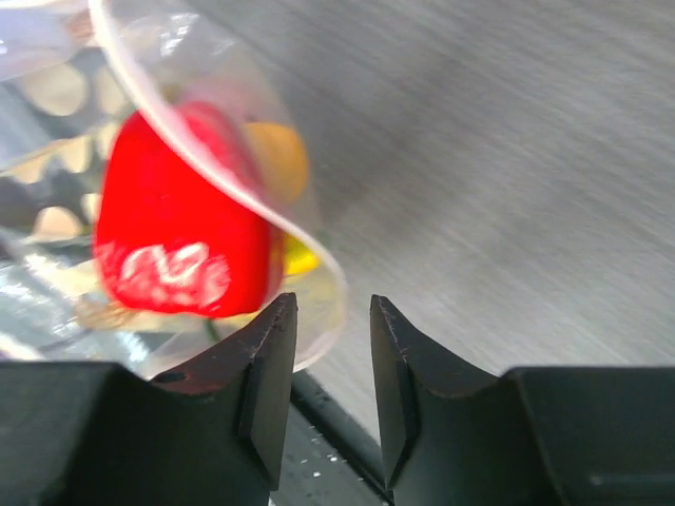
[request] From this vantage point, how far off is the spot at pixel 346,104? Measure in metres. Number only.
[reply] 0.381
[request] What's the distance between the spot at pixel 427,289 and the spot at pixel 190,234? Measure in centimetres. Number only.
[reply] 24.9
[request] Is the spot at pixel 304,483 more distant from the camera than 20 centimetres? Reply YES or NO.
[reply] YES
